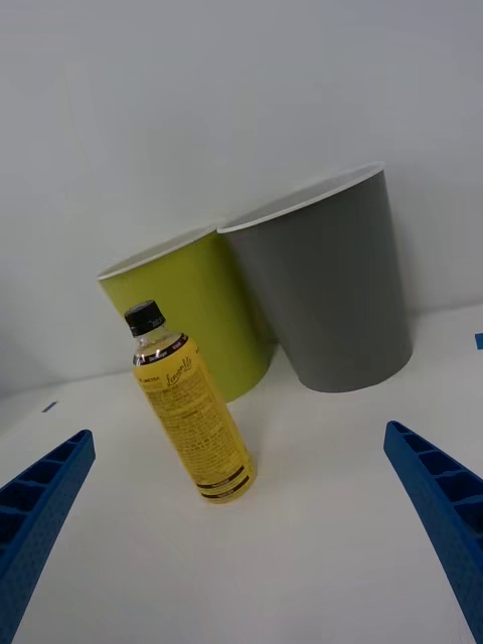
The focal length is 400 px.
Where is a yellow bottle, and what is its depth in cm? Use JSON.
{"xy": [190, 412], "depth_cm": 35.0}
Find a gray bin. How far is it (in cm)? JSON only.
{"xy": [333, 292], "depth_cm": 41.9}
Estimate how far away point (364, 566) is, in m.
0.278
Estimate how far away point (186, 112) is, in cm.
54.9
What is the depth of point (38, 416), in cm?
80.8
